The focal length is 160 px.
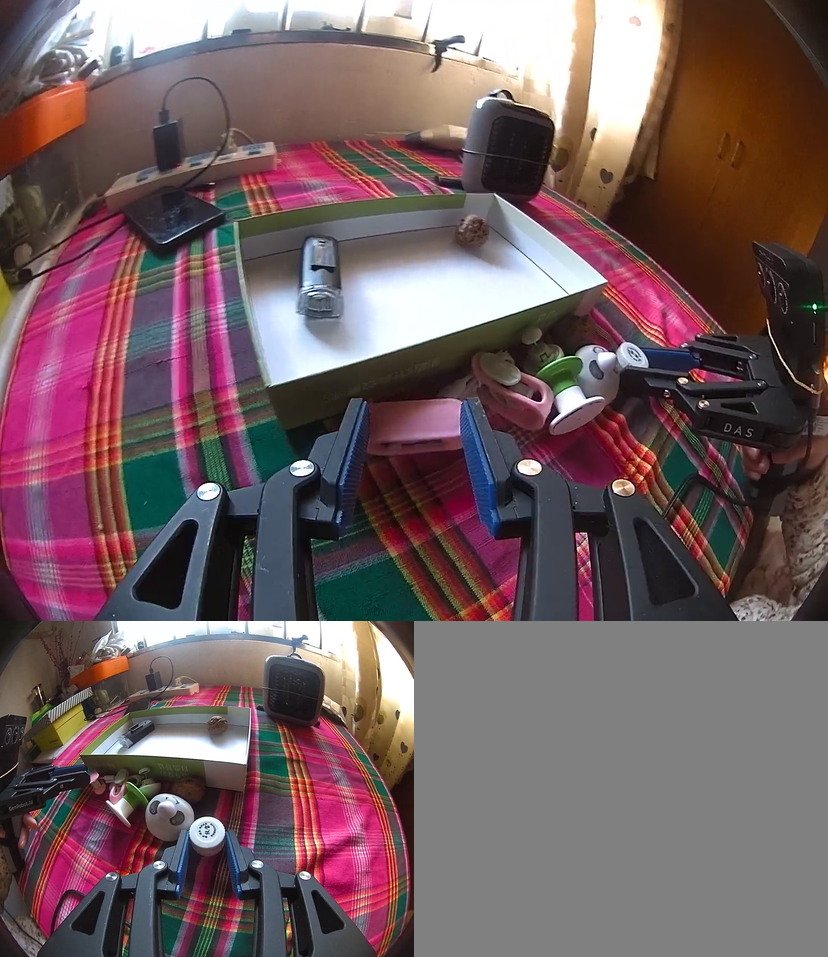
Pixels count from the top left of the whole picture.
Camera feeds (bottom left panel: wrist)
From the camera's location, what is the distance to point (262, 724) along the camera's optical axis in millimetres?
251

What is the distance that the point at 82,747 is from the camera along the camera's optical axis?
28.6 cm

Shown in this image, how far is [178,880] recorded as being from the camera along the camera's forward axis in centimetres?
7.2

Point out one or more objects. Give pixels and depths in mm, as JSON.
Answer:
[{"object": "white panda toy", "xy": [168, 817], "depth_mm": 122}, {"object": "green-and-white spool", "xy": [129, 801], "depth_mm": 136}, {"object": "grey heater", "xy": [293, 690], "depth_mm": 202}, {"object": "power strip", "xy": [168, 692], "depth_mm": 416}, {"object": "small white capped bottle", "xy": [207, 828], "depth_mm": 115}]

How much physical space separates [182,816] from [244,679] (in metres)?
0.582

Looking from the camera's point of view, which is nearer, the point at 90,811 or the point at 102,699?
the point at 90,811

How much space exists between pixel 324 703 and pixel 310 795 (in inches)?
13.61

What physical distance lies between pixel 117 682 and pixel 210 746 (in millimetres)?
619

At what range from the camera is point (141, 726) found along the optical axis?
239 millimetres

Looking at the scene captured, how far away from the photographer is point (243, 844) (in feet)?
0.403

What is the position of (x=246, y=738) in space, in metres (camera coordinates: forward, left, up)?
(0.218, -0.059, 0.082)

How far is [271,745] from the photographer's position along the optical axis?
0.681ft

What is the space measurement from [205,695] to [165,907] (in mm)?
484

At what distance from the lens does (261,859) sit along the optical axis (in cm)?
11.2

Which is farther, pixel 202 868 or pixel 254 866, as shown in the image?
pixel 202 868

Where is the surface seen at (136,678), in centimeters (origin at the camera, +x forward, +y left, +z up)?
(51.7, 30.6, 51.4)

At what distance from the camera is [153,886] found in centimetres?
6.2

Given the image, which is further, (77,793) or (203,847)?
(77,793)
